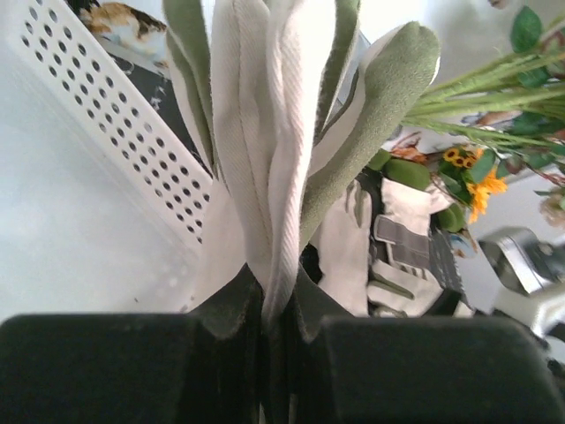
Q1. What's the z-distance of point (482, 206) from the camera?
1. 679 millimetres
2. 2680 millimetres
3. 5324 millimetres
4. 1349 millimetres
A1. 1

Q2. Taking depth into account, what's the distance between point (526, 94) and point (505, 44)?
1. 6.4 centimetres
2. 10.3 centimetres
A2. 1

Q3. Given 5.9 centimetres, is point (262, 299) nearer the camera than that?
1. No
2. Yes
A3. 1

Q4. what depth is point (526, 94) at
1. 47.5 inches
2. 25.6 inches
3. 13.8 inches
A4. 3

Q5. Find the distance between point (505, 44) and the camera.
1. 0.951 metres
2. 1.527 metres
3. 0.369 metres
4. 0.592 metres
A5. 3

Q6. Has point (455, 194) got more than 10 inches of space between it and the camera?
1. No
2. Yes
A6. 2

